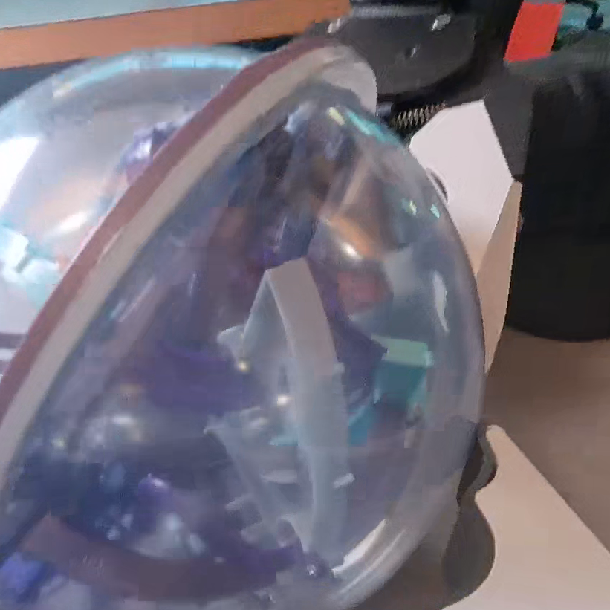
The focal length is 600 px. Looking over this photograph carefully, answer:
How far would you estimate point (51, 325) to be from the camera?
8.8cm

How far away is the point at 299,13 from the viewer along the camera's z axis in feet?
2.216

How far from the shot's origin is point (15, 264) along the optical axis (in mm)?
104

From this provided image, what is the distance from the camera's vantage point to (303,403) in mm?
105

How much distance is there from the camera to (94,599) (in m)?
0.097

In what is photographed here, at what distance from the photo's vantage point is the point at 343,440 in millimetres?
109

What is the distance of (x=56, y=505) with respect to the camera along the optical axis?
0.092 m

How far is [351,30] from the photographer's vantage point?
0.904 ft

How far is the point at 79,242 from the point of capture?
10.4 cm
